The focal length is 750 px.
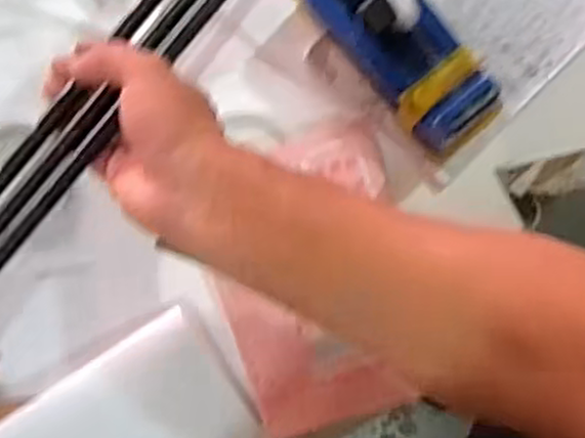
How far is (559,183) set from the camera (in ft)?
3.668

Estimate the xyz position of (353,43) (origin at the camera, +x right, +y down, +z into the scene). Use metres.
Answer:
(0.040, -0.115, 0.492)

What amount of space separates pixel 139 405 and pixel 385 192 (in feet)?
0.790

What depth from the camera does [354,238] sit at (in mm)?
375

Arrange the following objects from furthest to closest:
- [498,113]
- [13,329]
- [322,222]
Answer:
[13,329] → [498,113] → [322,222]

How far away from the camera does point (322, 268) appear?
0.380 m

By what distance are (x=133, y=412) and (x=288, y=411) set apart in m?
0.116

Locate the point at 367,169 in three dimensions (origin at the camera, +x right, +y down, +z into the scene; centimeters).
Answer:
(5.3, -3.6, 53.6)

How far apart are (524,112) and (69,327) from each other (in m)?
0.382

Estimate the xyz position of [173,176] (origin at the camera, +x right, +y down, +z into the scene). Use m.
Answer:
(-0.063, -0.023, 0.394)

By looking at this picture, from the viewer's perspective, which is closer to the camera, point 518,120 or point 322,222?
point 322,222

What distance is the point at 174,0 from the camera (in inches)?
19.18

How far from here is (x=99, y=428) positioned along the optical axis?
555 mm

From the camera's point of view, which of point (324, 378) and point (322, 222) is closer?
point (322, 222)

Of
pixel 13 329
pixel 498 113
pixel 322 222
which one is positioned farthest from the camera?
pixel 13 329

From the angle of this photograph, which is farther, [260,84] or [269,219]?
[260,84]

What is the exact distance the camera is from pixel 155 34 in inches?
18.91

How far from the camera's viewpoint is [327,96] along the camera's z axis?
55.1 cm

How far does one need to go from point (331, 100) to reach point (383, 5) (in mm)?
97

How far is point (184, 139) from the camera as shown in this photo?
1.298 feet

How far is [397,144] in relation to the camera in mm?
540

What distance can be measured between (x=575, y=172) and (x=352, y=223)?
83.6 cm

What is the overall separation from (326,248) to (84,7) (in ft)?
1.064
